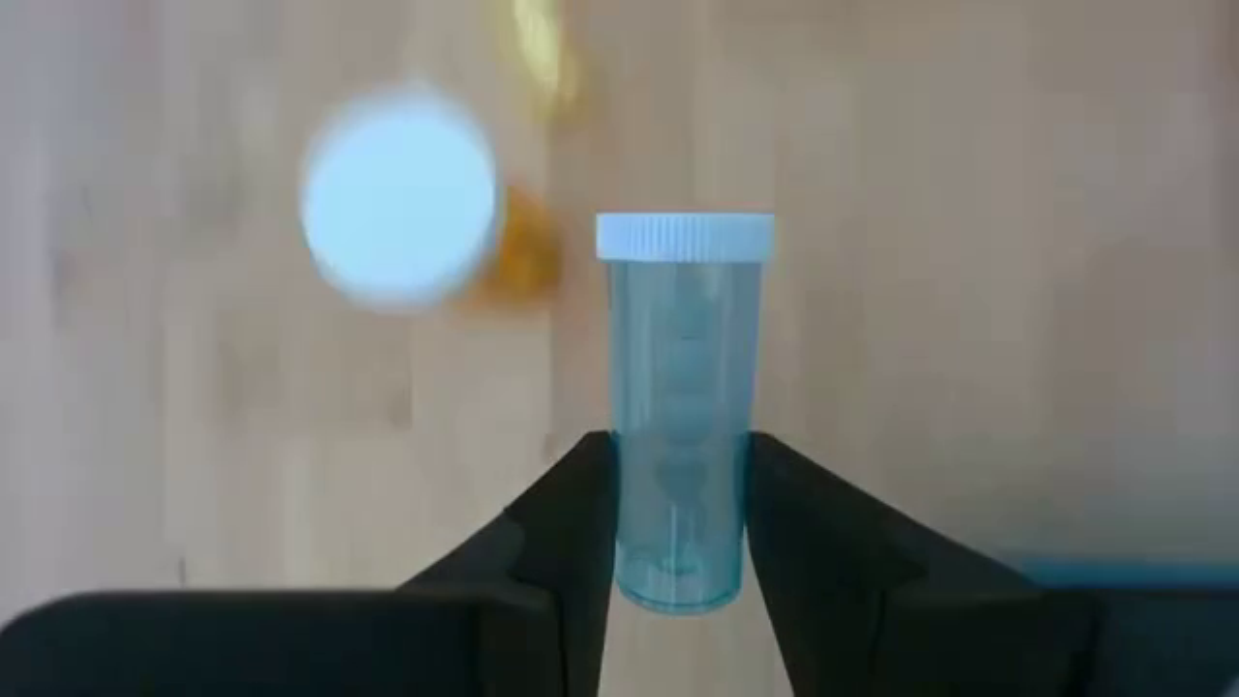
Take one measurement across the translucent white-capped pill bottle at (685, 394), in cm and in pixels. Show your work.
Actual size: about 6.3 cm
Opposite edges: (685, 213), (685, 614)
Apparent size = 614 - 213 = 401 px
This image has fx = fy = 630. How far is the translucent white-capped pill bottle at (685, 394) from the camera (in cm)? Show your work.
Distance = focal length * actual size / apparent size = 630 * 6.3 / 401 = 9.9 cm
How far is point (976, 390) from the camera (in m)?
0.173
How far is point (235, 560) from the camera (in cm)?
20.7
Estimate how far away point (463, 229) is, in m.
0.130
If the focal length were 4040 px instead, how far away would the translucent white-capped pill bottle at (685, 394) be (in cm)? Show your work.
Distance = focal length * actual size / apparent size = 4040 * 6.3 / 401 = 63.5 cm
